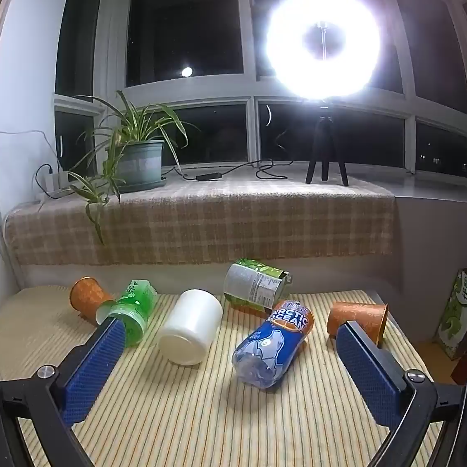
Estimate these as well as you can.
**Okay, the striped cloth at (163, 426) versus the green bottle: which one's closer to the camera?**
the striped cloth

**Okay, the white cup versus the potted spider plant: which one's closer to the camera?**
the white cup

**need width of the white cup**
approximately 0.069m

